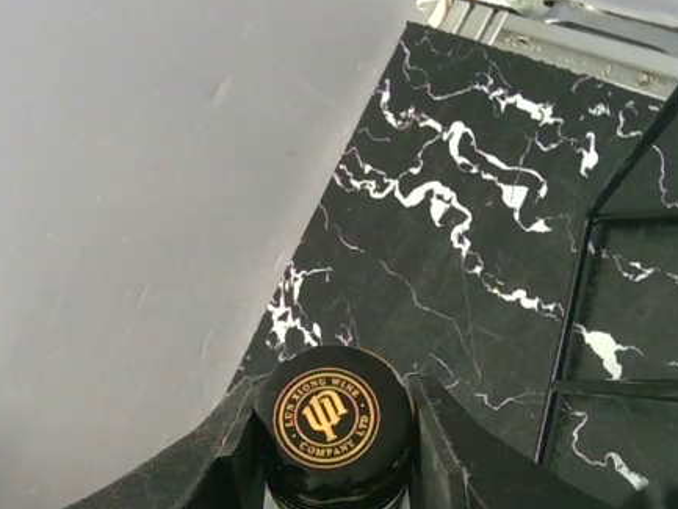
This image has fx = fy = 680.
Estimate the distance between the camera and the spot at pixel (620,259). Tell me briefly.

31.1 centimeters.

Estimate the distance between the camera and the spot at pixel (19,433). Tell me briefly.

55.3 centimeters.

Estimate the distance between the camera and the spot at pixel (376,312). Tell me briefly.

45.2 centimeters.

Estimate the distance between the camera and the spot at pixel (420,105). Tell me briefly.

48.0 centimeters.

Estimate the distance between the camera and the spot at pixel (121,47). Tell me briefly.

46.6 centimeters.

